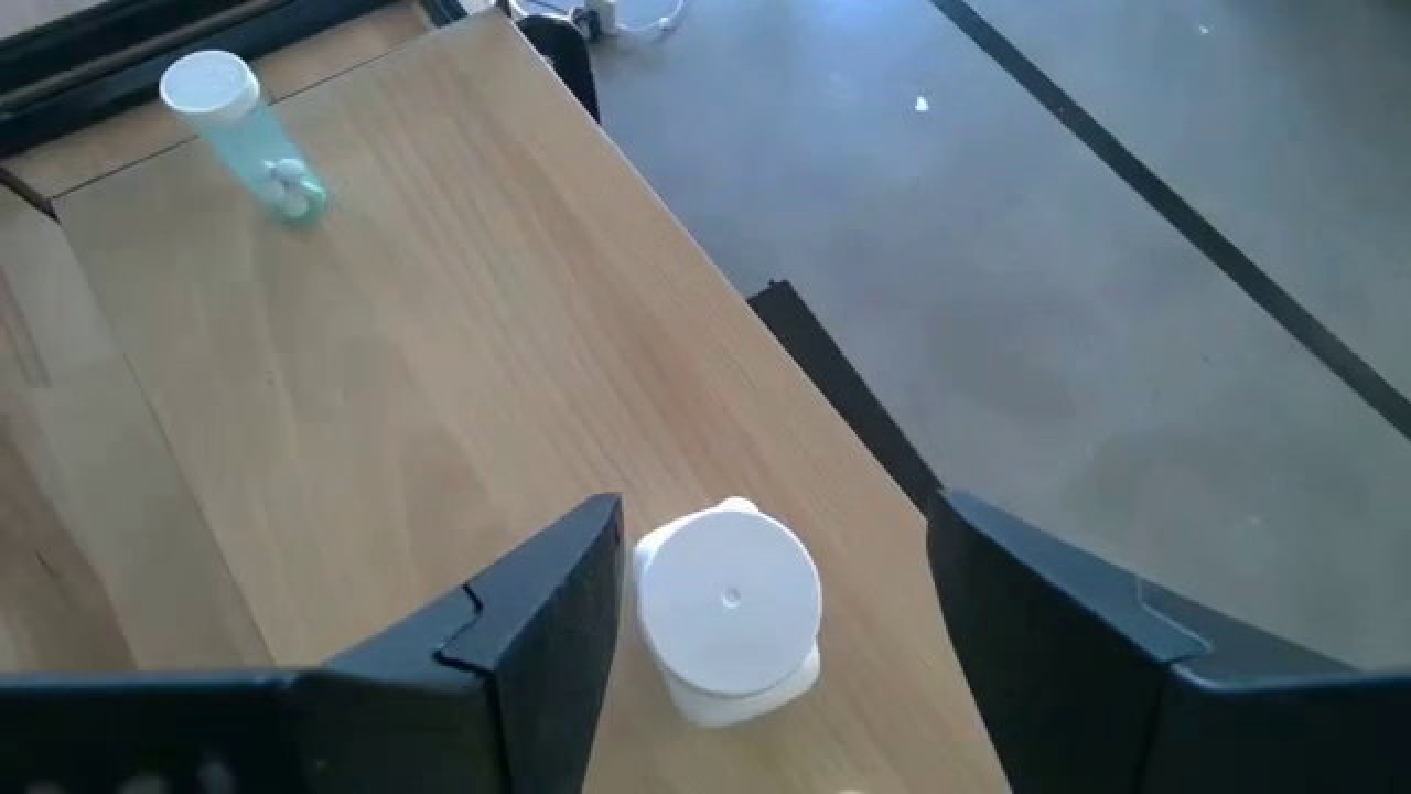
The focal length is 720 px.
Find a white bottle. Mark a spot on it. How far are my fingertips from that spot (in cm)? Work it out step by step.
Where the fingertips would meet: pixel (787, 522), depth ≈ 10.9 cm
White bottle: pixel (722, 563), depth ≈ 15.4 cm
Forward = object depth − fingertip depth = 15.4 − 10.9 = 4.5 cm
Right of the fingertips ≈ -1.0 cm
Down from the fingertips ≈ 1.6 cm
Distance = √(forward² + right² + down²) = √(4.5² + (-1.0)² + 1.6²) = 4.9 cm
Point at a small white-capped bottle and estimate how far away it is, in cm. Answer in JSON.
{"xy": [212, 98], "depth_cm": 21.8}
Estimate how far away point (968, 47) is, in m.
1.729
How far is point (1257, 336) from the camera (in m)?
1.472
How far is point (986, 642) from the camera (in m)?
0.088
